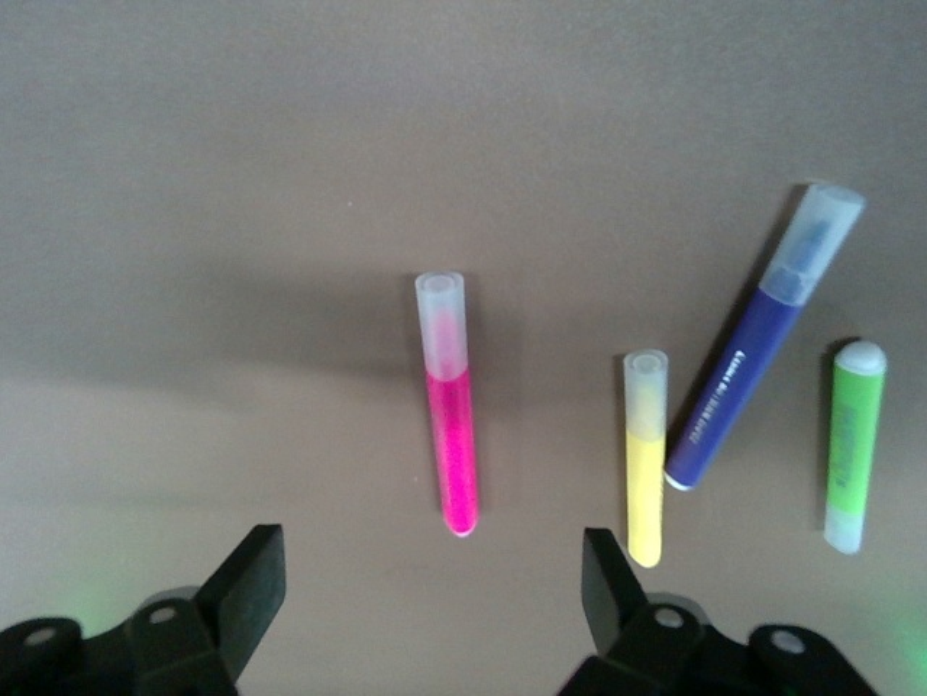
**Setting something down next to the pink marker at <439, 290> but not between the pink marker at <439, 290> and the smooth blue marker at <829, 210>, which side of the pink marker at <439, 290> should it go, left or right?**
left

**Suppose the smooth blue marker at <829, 210> gets nudged to the right in the picture; would it end up more centred?**
no

